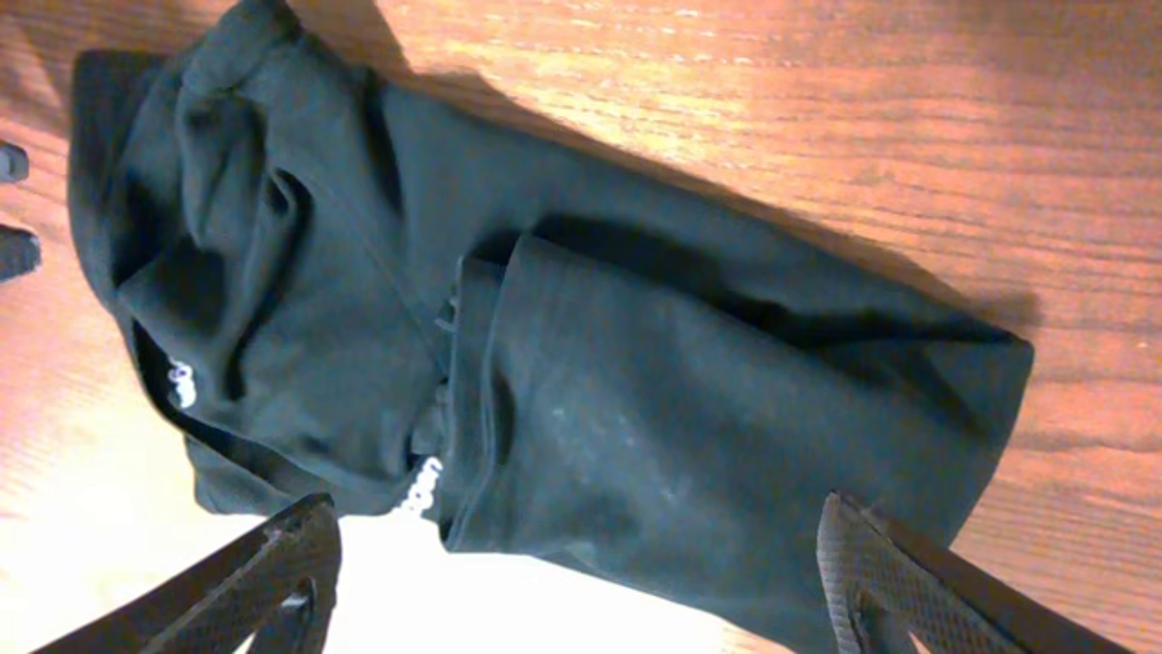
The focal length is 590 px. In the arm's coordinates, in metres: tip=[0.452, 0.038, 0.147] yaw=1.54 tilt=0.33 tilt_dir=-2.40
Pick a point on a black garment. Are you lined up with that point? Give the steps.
Black garment: at (672, 375)
Spot straight below the gripper: (653, 363)
Error right in the image ≈ 0.006 m
Error up in the image ≈ -0.004 m
Image right, in the arm's axes = (cos(yaw), sin(yaw)) = (cos(1.54), sin(1.54)) = (0.031, 1.000)
Image up, in the arm's axes = (-sin(yaw), cos(yaw)) = (-1.000, 0.031)
Move = error right × image right + error up × image up = 0.006 × (0.031, 1.000) + (-0.004) × (-1.000, 0.031) = (0.004, 0.006) m
New position = tip + move = (0.452, 0.038) + (0.004, 0.006) = (0.456, 0.044) m
Distance to move = √(0.004² + 0.006²) = 0.007 m
Lined up (within 0.02 m)? 0.007 < 0.02, so yes
